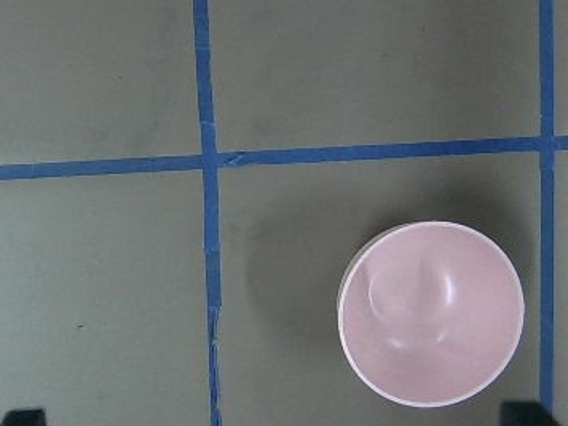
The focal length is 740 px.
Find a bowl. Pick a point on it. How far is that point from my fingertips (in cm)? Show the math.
Where the fingertips would meet: at (269, 422), depth ≈ 16.0 cm
Bowl: at (431, 305), depth ≈ 51.6 cm
Forward = object depth - fingertip depth = 51.6 - 16.0 = 35.6 cm
Right of the fingertips ≈ 14.0 cm
Down from the fingertips ≈ 4.7 cm
Straight-line distance = sqrt(forward^2 + right^2 + down^2) = sqrt(35.6^2 + 14.0^2 + 4.7^2) = 38.5 cm
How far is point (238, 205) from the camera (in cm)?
50.5
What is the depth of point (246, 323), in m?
0.513
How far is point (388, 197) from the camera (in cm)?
51.3
